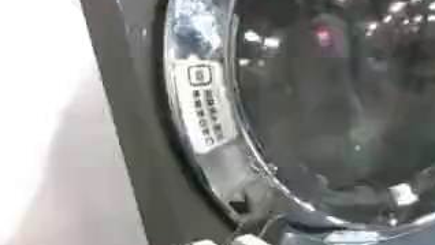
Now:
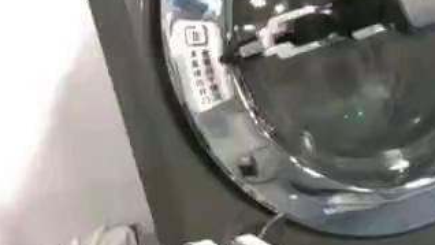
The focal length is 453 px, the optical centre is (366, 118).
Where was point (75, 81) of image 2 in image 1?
[75, 115]
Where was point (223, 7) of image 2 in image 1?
[226, 46]
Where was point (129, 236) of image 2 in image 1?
out of view
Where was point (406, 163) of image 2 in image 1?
[409, 197]
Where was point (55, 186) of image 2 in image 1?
[52, 222]
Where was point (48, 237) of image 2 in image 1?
out of view
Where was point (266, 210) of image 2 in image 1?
out of view
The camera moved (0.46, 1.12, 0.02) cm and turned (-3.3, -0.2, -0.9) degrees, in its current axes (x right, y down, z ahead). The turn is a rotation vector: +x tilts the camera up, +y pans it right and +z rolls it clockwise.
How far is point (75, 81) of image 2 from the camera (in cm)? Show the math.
In image 1: (75, 115)
Lens distortion: small
Corrected for the turn = (75, 115) rotated by (3.3, 0.2, 0.9) degrees = (77, 84)
Parallax in y = 84 - 81 = 3 px, too small to triangulate
Depth by eye: about 122.2 cm
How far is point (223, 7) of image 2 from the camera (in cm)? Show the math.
In image 1: (226, 46)
Lens distortion: small
Corrected for the turn = (226, 46) rotated by (3.3, 0.2, 0.9) degrees = (228, 17)
Parallax in y = 17 - 7 = 10 px
Pixels from centre = 17 - 118 = -101 px
Depth = (focal length * move down - pixels from centre * move ahead) / parallax = (453 * 1.12 - (-101) * 0.02) / 10 = (507.36 - (-2.02)) / 10 = 509.38 / 10 = 50.9 cm
